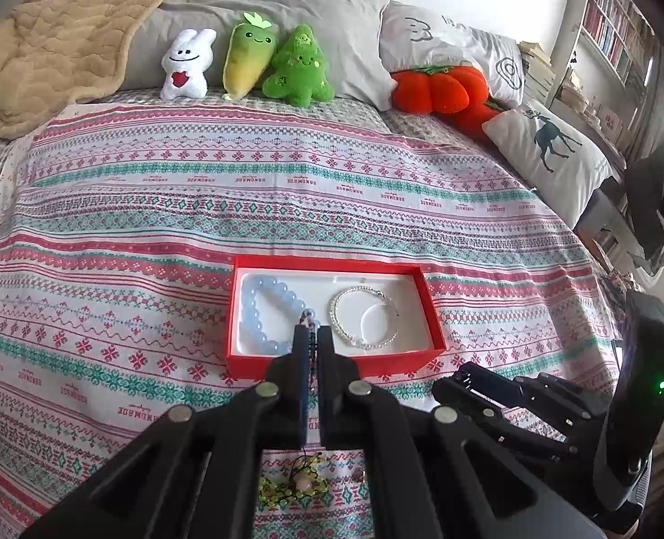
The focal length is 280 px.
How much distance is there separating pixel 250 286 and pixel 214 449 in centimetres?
18.3

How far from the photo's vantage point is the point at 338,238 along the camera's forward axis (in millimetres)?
319

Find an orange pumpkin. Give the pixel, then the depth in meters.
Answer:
[437,91], 0.622 meters

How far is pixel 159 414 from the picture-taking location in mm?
169

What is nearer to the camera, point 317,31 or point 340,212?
point 340,212

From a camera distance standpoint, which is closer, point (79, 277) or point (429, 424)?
point (429, 424)

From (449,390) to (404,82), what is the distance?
2.652 feet

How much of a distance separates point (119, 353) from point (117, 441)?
0.078 meters

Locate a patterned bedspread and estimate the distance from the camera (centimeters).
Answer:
(142, 233), 25.3 centimeters

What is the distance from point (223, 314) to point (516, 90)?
120.9cm

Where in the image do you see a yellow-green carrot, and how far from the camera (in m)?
(247, 55), 0.436 m

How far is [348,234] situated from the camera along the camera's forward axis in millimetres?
326

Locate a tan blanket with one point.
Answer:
[52, 56]

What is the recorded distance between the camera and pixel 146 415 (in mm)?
162

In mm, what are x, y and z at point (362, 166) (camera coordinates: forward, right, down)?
(415, 50, -161)

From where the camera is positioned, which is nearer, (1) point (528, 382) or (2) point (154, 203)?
(1) point (528, 382)

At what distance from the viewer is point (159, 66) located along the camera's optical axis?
0.428 meters

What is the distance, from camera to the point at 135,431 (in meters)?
0.149

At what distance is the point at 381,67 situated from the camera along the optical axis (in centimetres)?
63.1

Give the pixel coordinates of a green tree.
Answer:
[300, 68]

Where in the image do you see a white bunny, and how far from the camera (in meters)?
(186, 66), 0.411 meters

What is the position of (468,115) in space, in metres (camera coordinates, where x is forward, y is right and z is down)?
(0.661, 0.414, -0.451)

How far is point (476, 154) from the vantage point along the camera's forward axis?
1.513 ft
